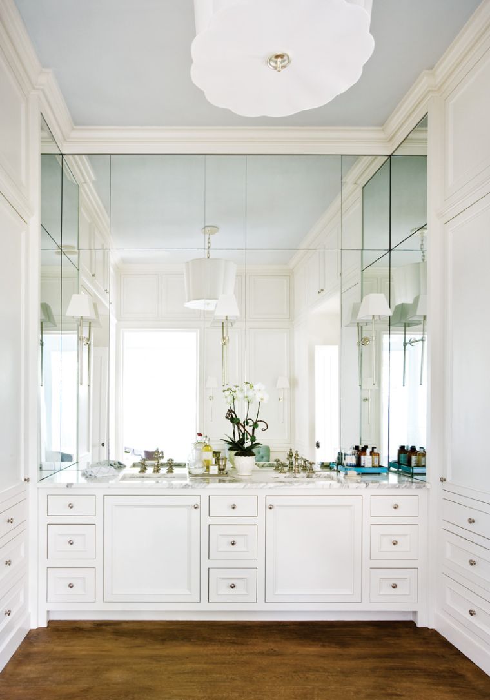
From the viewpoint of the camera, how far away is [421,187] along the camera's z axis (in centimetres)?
312

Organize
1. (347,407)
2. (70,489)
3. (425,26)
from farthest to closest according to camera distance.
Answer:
(347,407), (70,489), (425,26)

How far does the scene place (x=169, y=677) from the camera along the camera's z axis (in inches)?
94.5

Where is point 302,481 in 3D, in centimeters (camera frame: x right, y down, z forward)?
(36, 82, 321)

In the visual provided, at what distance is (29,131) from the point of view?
288 centimetres

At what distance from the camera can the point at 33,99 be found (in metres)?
2.89

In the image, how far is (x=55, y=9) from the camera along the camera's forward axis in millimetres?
2375

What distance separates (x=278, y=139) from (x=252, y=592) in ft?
9.25

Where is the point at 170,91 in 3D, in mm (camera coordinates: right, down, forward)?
(-427, -1484, 2969)

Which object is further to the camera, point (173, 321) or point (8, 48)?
point (173, 321)

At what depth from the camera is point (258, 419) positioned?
3387 millimetres

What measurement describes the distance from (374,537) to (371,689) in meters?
0.84

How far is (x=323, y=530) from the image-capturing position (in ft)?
9.88

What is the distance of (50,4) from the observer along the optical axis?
7.71 feet

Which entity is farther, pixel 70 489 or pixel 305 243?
pixel 305 243

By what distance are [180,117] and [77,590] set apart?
289cm

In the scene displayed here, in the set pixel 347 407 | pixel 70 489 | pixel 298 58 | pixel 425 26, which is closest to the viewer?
pixel 298 58

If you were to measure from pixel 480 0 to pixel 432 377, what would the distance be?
1828 millimetres

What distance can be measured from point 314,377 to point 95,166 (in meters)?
2.04

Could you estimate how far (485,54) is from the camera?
97.7 inches

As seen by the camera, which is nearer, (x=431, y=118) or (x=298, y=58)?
(x=298, y=58)

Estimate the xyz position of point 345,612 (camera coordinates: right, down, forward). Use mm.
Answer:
(589, 1539, 3041)

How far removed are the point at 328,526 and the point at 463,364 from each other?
3.94ft
